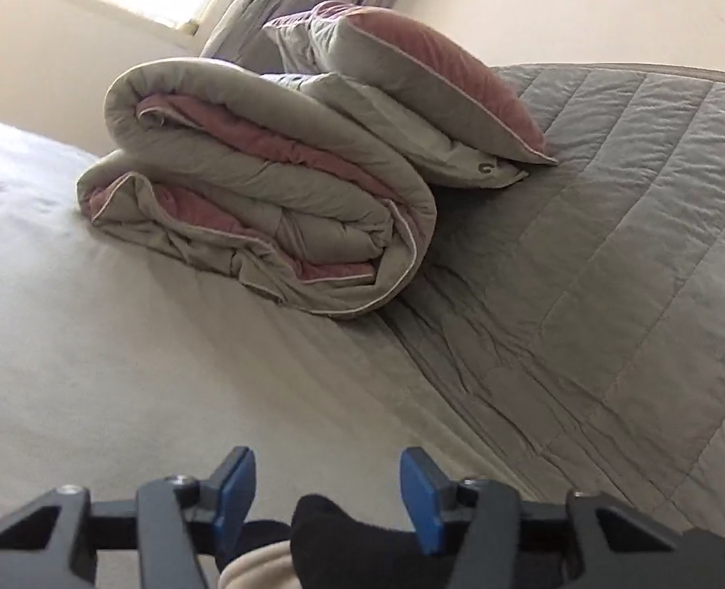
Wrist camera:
Operator: How far apart are the quilted headboard @ (688, 240) and the pink pillow @ (416, 70) in real space, point to point in cm?
Robot: approx. 41.7 centimeters
Operator: How far apart are the spot at pixel (599, 10) and the spot at pixel (505, 260) in real space, point to point in cm?
Robot: approx. 71.2 centimeters
Operator: How far apart are the spot at pixel (217, 157) and the spot at pixel (585, 24) in real space, point to point in cm?
Robot: approx. 88.6 centimeters
Operator: How far apart are the spot at pixel (37, 32) and the spot at pixel (531, 130) in real space, point to point in cm?
Robot: approx. 194.4 centimeters
Operator: Compared with the pink pillow @ (416, 70), is the quilted headboard @ (688, 240) closer to the camera?
Robot: yes
Operator: Answer this for the image: the spot at pixel (698, 291) closer to the camera than the spot at pixel (37, 32)?
Robot: yes
Operator: Determine whether the spot at pixel (505, 260) or the spot at pixel (599, 10) is closer to the camera.
Robot: the spot at pixel (505, 260)
Operator: depth from camera for the spot at pixel (531, 130)
Give it in cm.
Robot: approx. 76.5 centimeters
